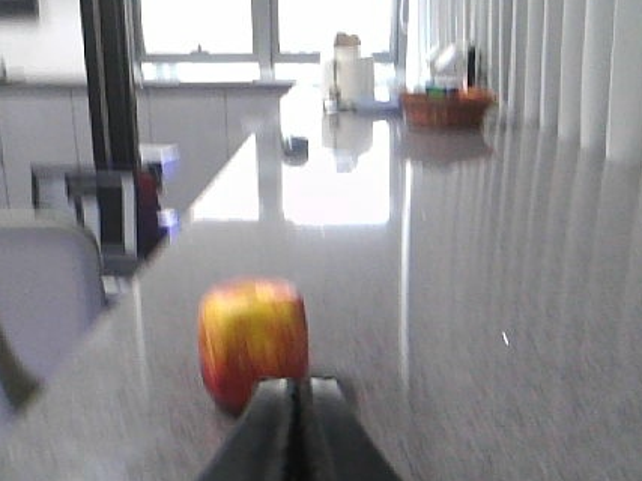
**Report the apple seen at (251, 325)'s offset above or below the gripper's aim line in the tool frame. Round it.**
down by 0.12 meters

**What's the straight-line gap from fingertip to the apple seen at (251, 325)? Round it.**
0.30 meters

